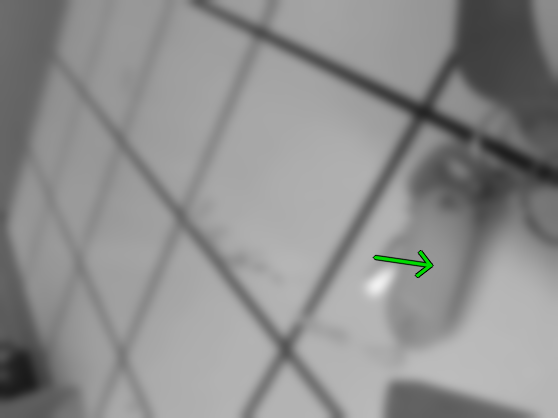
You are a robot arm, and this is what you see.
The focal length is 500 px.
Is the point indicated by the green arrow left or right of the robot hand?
Looks like right.
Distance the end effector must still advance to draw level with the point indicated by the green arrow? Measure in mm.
62mm.
